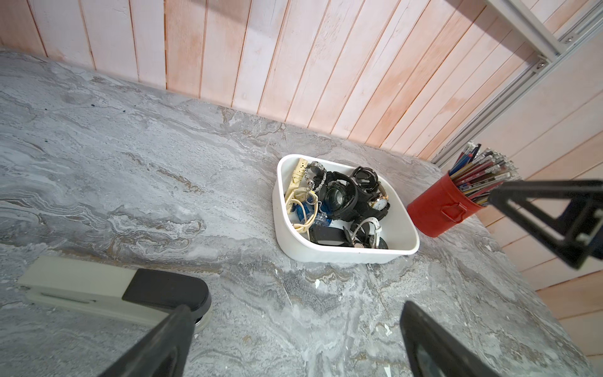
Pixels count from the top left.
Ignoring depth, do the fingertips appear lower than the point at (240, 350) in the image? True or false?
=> False
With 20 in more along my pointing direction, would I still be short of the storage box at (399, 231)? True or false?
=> False
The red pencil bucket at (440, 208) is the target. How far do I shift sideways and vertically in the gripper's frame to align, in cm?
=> Right 29.3 cm, down 13.2 cm
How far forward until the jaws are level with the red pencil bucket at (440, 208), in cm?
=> 30.5 cm
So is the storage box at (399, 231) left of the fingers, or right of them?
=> Right
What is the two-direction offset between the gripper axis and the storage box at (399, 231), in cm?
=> Right 18.1 cm, down 13.7 cm
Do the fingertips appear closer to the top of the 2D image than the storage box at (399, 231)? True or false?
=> False
